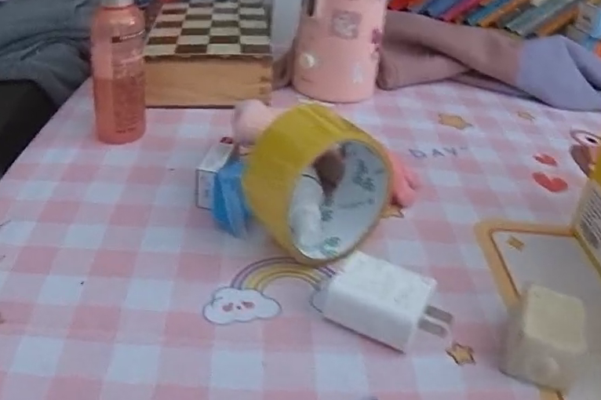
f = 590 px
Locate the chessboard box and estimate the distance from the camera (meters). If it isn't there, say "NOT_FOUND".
(205,50), 0.514 m

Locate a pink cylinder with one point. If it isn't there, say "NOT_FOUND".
(344,18)

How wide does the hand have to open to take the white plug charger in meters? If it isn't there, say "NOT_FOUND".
0.043 m

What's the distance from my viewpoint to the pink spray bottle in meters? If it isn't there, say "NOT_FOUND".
Around 0.411 m.

